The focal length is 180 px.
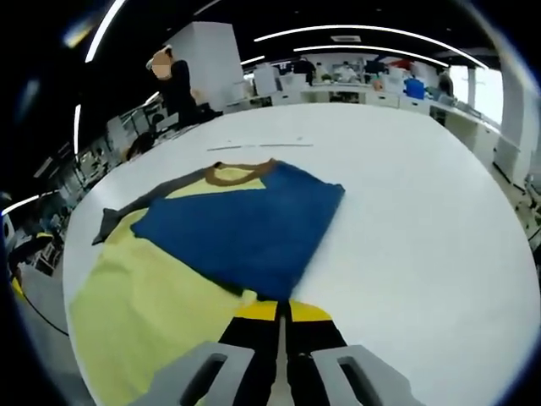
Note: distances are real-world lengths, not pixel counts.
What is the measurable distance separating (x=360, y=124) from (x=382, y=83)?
5.841 feet

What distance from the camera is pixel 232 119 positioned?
74.6 cm

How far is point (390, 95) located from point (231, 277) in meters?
2.223

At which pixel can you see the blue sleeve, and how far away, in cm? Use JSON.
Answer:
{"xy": [246, 227], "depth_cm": 17.7}

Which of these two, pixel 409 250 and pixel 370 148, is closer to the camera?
pixel 409 250

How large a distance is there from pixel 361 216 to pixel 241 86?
2769 millimetres

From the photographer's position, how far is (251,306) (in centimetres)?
9.5

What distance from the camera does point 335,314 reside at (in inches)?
4.13

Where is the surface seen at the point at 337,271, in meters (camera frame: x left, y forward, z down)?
(-0.044, 0.128, 0.041)

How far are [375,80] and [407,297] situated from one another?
220.4 centimetres

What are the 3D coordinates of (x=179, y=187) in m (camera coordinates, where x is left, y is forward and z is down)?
(0.185, 0.291, -0.057)

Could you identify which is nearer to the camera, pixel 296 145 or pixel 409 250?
pixel 409 250

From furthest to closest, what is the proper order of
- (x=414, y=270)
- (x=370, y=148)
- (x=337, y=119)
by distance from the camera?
1. (x=337, y=119)
2. (x=370, y=148)
3. (x=414, y=270)

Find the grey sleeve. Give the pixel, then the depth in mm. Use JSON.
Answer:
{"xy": [146, 199], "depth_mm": 300}

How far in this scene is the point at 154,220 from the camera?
222 millimetres

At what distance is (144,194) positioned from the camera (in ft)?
1.088

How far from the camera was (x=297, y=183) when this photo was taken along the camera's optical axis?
218 mm

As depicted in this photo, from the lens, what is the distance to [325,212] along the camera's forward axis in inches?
6.75

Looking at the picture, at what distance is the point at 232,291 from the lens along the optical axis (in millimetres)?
130
